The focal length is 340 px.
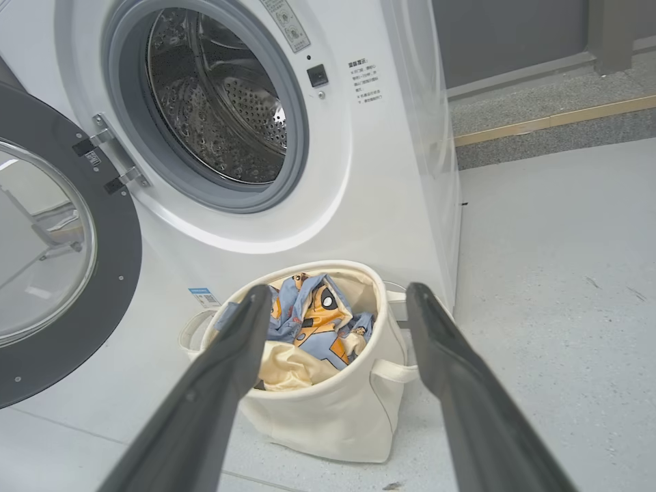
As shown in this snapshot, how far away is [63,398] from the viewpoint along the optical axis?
0.921 meters

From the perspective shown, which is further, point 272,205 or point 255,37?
point 272,205

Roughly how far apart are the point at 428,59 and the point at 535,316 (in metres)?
0.490

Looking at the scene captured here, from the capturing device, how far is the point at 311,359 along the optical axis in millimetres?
456

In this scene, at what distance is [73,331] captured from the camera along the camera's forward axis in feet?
1.788

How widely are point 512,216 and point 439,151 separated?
1.181ft

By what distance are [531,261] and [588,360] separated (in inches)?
9.67

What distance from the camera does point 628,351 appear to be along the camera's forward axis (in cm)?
49.0

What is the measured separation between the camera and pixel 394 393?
1.596 ft

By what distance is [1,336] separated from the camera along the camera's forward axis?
18.14 inches

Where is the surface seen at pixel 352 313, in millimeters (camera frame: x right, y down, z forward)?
(39, 113, 562)

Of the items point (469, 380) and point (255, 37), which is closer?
point (469, 380)

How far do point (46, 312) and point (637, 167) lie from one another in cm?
126.1

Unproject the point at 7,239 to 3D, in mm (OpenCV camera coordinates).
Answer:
(-449, -9, 474)

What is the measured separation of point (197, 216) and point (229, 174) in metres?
0.103

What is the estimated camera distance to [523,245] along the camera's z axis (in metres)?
0.744

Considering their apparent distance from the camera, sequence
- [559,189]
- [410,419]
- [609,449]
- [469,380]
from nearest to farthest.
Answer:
[469,380], [609,449], [410,419], [559,189]

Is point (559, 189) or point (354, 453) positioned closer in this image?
point (354, 453)

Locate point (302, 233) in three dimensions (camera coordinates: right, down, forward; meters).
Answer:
(-0.046, -0.022, 0.604)

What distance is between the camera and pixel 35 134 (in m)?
0.498

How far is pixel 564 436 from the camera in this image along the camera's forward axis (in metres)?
0.439

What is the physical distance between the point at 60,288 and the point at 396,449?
56.8 cm

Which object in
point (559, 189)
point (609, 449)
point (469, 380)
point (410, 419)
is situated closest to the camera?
point (469, 380)
